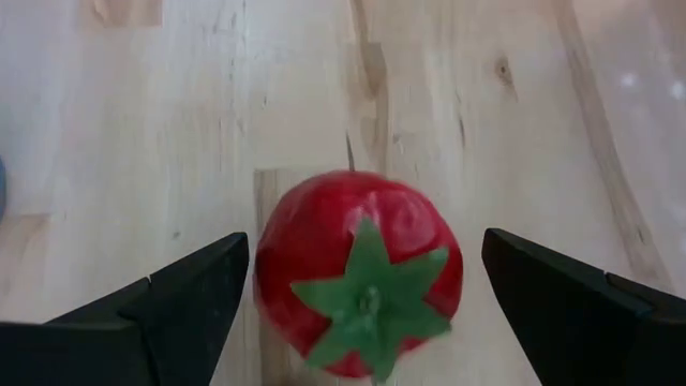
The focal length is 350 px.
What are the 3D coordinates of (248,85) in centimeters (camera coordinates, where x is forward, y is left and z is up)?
(16.8, 4.5, 5.0)

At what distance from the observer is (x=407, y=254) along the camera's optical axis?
0.094 meters

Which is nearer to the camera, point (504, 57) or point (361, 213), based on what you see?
point (361, 213)

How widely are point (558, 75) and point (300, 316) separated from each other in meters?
0.176

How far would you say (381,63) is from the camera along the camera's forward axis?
0.174 m

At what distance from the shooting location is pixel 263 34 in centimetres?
17.5

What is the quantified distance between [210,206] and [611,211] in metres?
0.183

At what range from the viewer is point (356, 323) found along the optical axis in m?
0.091

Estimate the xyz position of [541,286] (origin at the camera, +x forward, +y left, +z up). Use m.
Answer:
(0.081, -0.047, -0.023)

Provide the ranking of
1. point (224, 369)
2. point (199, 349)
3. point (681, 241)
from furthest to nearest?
1. point (681, 241)
2. point (224, 369)
3. point (199, 349)

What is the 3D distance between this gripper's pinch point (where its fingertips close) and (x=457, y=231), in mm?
61

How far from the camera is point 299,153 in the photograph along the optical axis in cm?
16.0

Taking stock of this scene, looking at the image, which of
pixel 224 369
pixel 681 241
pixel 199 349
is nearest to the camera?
pixel 199 349

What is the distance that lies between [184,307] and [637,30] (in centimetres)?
24.9

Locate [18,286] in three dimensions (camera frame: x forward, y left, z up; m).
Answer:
(0.141, 0.131, -0.040)

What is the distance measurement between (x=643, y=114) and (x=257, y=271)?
201mm

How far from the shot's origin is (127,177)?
154mm

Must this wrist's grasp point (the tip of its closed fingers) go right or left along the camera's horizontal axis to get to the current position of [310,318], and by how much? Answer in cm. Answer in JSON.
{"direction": "left", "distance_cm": 1.9}

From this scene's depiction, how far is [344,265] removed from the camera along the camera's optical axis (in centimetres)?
8.9

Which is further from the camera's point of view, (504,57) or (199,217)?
(504,57)

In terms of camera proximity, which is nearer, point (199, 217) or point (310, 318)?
point (310, 318)

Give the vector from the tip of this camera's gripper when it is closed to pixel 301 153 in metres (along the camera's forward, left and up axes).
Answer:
(0.051, 0.029, 0.035)

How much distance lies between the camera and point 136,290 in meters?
0.068

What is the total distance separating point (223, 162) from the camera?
158 millimetres

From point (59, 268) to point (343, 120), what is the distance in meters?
0.137

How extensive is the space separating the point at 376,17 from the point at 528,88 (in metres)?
0.086

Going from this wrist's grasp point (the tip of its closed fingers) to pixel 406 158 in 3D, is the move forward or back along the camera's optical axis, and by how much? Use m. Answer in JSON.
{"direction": "forward", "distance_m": 0.053}
